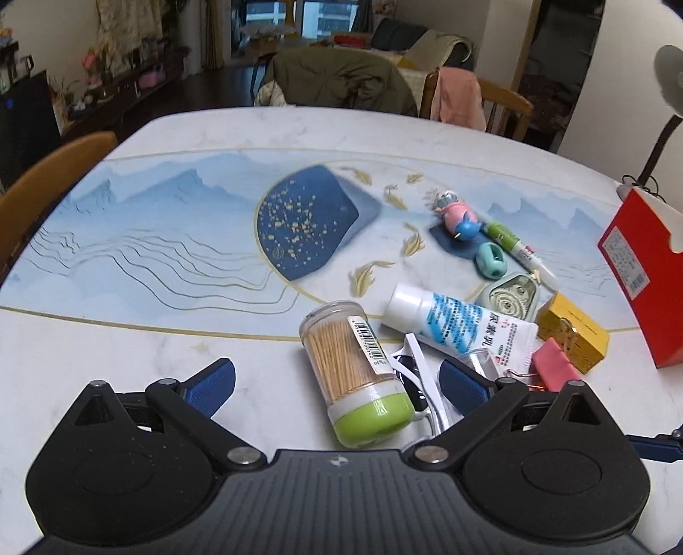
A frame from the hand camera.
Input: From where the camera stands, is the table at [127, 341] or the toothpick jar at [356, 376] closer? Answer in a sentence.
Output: In the depth comparison of the table at [127, 341] and the toothpick jar at [356, 376], the closer one is the toothpick jar.
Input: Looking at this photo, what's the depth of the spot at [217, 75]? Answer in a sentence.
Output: The estimated depth of the spot at [217, 75] from the camera is 3.337 m.
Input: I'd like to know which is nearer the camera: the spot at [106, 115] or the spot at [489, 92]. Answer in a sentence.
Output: Of the spot at [106, 115] and the spot at [489, 92], the lower depth value goes to the spot at [489, 92].
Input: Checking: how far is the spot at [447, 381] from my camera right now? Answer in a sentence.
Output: The z-distance from the camera to the spot at [447, 381] is 0.130 m.
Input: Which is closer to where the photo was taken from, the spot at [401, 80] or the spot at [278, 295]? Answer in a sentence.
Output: When the spot at [401, 80] and the spot at [278, 295] are compared by distance to the camera, the closer is the spot at [278, 295].
